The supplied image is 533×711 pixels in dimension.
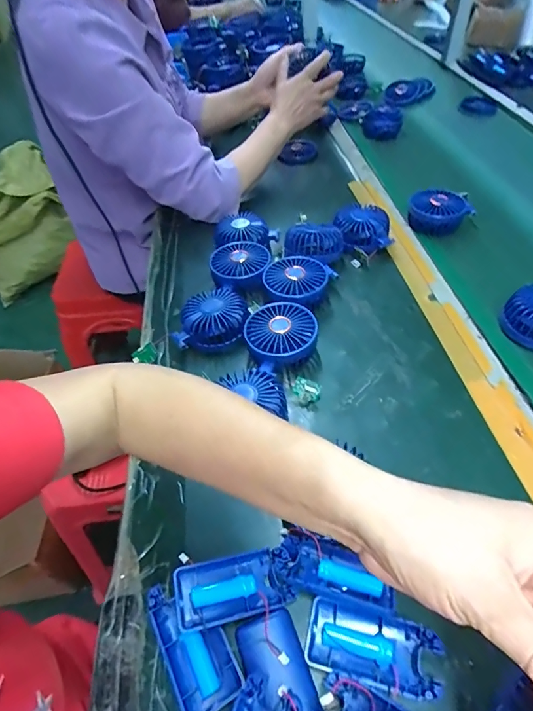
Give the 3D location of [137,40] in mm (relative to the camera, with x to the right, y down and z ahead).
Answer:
(-187, -457, 585)

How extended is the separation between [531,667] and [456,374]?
1.096ft

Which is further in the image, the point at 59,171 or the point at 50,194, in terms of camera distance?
the point at 50,194

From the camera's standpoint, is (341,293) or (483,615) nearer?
(483,615)

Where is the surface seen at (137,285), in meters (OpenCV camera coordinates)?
(-0.268, -0.145, 0.840)

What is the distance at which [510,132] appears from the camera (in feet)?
2.823

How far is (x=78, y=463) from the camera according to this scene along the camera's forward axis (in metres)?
0.274

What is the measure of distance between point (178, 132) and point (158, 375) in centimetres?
47.4

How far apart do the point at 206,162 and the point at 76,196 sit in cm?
41.5

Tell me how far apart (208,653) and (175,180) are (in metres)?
0.597

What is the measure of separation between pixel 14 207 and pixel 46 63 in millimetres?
1079

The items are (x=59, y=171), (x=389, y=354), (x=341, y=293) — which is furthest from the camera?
(x=59, y=171)

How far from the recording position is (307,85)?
27.87 inches

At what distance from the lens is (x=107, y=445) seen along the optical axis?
28.5 cm

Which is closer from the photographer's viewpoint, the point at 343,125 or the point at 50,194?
the point at 343,125

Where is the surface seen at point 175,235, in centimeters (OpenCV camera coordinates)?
(-15.8, -20.8, 69.7)

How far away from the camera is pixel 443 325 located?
507mm

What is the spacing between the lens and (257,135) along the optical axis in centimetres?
69.5

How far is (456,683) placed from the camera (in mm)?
288

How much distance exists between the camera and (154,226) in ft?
2.438

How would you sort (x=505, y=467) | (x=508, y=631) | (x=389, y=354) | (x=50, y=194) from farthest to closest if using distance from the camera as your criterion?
(x=50, y=194) → (x=389, y=354) → (x=505, y=467) → (x=508, y=631)

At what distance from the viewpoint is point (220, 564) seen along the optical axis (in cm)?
33.1

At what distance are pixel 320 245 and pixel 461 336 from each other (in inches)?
8.74
